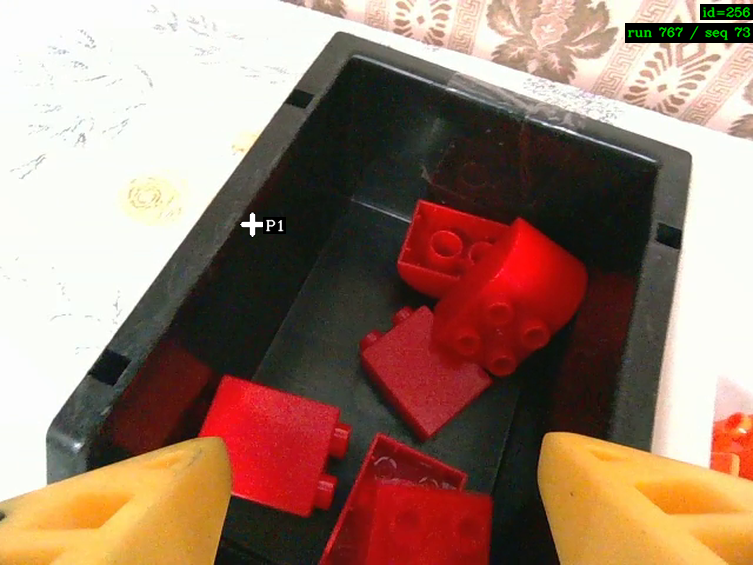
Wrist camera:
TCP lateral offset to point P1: left: 3.5 centimetres
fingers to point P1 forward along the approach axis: 5.0 centimetres
